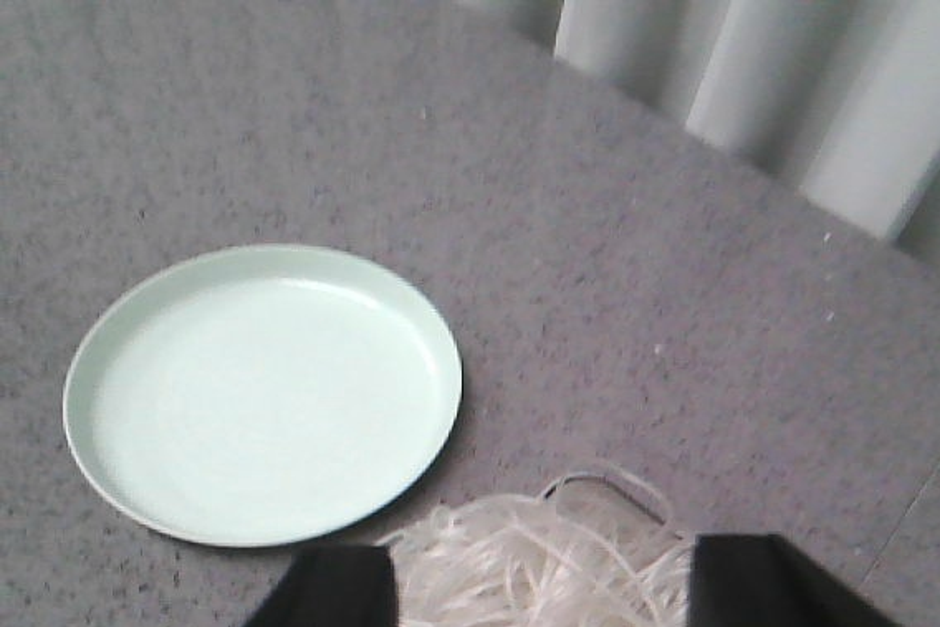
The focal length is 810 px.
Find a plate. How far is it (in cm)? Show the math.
Pixel: (262, 392)
Endpoints: (63, 395), (459, 395)
Size in pixels = 459 − 63 = 396 px
Physical size ≈ 18.4 cm
Distance = focal length × physical size ÷ size in pixels = 810 × 18.4 ÷ 396 = 37.6 cm
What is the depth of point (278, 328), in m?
0.442
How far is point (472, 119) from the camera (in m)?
0.584
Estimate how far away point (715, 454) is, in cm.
43.5
